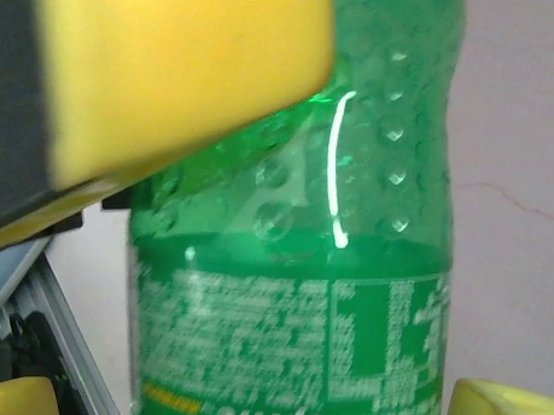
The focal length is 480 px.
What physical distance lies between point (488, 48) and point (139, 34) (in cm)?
49.0

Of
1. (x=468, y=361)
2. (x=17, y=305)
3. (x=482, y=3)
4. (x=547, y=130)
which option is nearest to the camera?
(x=468, y=361)

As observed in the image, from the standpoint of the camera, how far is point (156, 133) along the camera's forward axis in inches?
2.36

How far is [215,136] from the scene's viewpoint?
6.5 cm

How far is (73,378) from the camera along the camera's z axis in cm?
49.1

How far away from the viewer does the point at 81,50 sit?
5.8 centimetres

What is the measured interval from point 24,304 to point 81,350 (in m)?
0.120

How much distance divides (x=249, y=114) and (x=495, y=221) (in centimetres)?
39.2

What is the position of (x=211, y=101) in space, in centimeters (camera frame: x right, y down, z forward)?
(-0.9, -1.4, 6.3)

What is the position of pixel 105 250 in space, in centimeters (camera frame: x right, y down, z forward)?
(-20.4, 5.1, 55.1)

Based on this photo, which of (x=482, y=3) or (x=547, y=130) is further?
(x=482, y=3)

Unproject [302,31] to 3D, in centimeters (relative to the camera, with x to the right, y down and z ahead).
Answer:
(0.4, -2.5, 7.1)

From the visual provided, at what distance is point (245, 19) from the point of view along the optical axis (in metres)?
0.066

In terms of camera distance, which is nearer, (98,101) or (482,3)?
(98,101)

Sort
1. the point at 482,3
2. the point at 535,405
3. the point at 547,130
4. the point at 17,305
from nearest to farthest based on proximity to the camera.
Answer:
1. the point at 535,405
2. the point at 547,130
3. the point at 482,3
4. the point at 17,305

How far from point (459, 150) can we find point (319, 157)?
0.407 m

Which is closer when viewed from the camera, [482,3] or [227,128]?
[227,128]

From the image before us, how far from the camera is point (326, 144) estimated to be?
2.97 inches

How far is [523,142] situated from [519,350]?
0.586 feet

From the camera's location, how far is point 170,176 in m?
0.079

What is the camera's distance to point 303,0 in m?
0.071

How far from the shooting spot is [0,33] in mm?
59

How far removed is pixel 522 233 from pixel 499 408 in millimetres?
361
